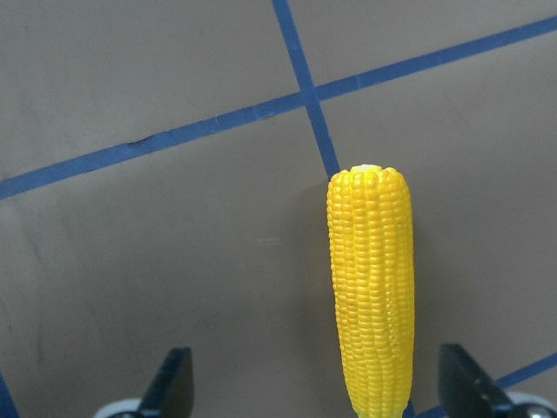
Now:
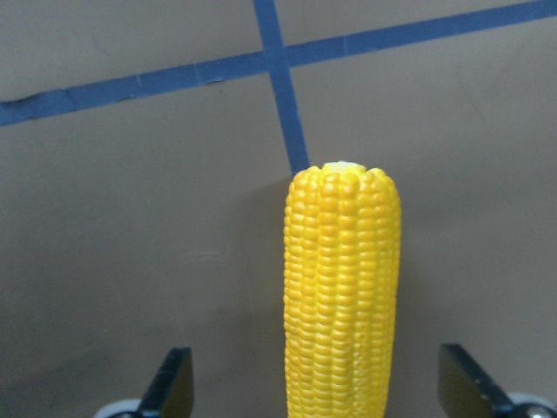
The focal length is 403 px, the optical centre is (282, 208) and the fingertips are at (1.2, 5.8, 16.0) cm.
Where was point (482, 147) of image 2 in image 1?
[470, 146]
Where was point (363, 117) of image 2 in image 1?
[376, 132]
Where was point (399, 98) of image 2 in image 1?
[402, 115]
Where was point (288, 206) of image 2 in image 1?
[329, 199]
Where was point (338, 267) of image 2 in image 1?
[369, 237]
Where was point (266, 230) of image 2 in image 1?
[313, 219]
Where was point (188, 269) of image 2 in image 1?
[259, 252]
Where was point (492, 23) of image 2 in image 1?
[467, 53]
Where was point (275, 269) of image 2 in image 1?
[322, 250]
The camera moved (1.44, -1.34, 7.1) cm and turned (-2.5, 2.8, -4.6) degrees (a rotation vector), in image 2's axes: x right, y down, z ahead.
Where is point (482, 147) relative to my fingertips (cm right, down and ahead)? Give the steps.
Same point in image 1: (470, 146)
Lens distortion: small
Corrected for the turn = (470, 146) rotated by (2.5, -2.8, 4.6) degrees = (453, 144)
Shift in x = 453 - 482 = -29 px
Pixels from centre = 453 - 282 = 171 px
Depth = (focal length * move right - pixels from centre * move ahead) / shift = (403 * 1.44 - 171 * 7.1) / (-29) = (580.32 - 1214.1) / (-29) = -633.78 / (-29) = 21.9 cm
Right of the camera = (x - centre x) * depth / focal length = (482 - 282) * 21.9 / 403 = 10.9 cm
Down from the camera = (y - centre y) * depth / focal length = (147 - 208) * 21.9 / 403 = -3.3 cm
Offset = (right, down, depth) - fingertips = (10.9, -3.3, 21.9) - (1.2, 5.8, 16.0) = (9.7, -9.1, 5.9) cm
If I closed now, would that point be between the fingertips? no
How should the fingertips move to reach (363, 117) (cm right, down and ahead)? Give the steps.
Same point in image 1: (376, 132)
Lens distortion: small
Corrected for the turn = (376, 132) rotated by (2.5, -2.8, 4.6) degrees = (363, 122)
Shift in y = 122 - 117 = 5 px, too small to triangulate
Depth ≈ 19.6 cm
Right of the camera = (x - centre x) * depth / focal length = (363 - 282) * 19.6 / 403 = 3.9 cm
Down from the camera = (y - centre y) * depth / focal length = (117 - 208) * 19.6 / 403 = -4.4 cm
Offset = (right, down, depth) - fingertips = (3.9, -4.4, 19.6) - (1.2, 5.8, 16.0) = (2.7, -10.2, 3.6) cm
If I closed now, would that point be between the fingertips? no
